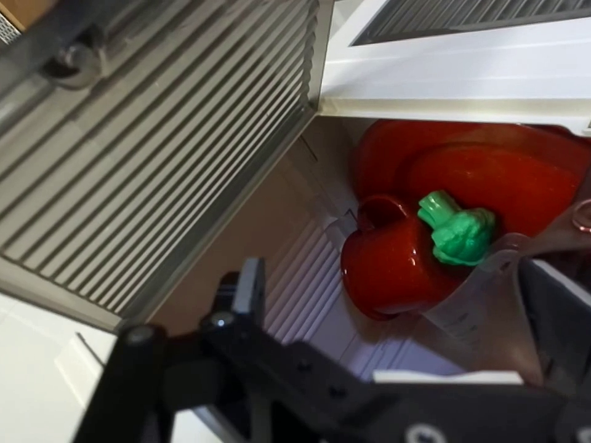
Pick the farther one: the red mug near [387, 265] or the red plate near [498, 162].
Answer: The red mug
At what distance from the camera does point [230, 39] appear, in centimeters? No need to be exact.
Answer: 19 cm
depth check: point [184, 277] vs point [369, 338], which is farther
Answer: Point [369, 338]
Let me know the depth of point [44, 133]. Give it in centimeters. No need to be exact.
Answer: 13 cm
Distance from camera to point [289, 286]: does it exceed 80 cm? Yes or no?
Answer: No
What depth would a depth sensor at the camera report for point [183, 189], in centimeters? No need to be exact.
Answer: 24 cm
Checking: how far is point [581, 193] from the red plate near [498, 162], in centimeters? No need to be exact.
Answer: 13 cm
